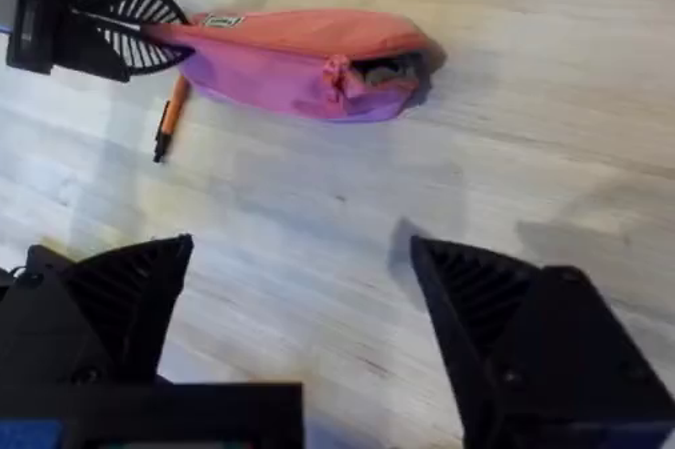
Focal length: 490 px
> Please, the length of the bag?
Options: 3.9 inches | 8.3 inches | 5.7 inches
8.3 inches
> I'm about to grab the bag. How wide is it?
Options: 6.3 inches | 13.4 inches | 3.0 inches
3.0 inches
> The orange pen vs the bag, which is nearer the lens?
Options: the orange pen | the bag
the bag
